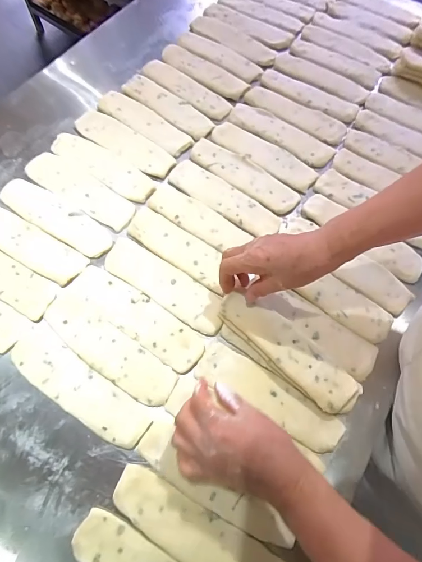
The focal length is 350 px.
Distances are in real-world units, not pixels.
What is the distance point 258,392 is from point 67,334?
26.4cm

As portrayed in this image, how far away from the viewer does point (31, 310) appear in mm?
476

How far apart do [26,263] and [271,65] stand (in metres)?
0.61

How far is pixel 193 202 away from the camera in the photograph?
1.841 ft

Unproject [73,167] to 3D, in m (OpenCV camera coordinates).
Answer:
(-0.224, -0.185, 0.571)

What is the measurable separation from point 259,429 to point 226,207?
0.34 meters

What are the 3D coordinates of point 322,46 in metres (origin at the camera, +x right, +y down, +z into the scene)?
(0.235, -0.495, 0.736)

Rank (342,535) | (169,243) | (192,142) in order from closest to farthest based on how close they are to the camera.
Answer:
(342,535)
(169,243)
(192,142)

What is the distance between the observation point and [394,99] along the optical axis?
0.69 metres

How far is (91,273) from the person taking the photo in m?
0.50

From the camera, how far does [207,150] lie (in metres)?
0.60

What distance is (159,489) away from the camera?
0.40 m

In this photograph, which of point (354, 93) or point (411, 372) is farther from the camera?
point (354, 93)

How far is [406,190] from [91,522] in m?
0.48

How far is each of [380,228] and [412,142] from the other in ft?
1.32

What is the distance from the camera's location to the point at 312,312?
49.5 cm

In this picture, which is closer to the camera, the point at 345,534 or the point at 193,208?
the point at 345,534

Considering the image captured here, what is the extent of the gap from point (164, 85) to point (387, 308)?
560 millimetres

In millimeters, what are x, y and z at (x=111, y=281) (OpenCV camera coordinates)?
(-142, 0, 500)

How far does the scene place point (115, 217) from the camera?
548mm

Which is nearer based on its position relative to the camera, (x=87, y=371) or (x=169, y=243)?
(x=87, y=371)

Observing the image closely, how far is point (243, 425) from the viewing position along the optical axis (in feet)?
1.10

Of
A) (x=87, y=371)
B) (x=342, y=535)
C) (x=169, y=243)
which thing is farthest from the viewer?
(x=169, y=243)
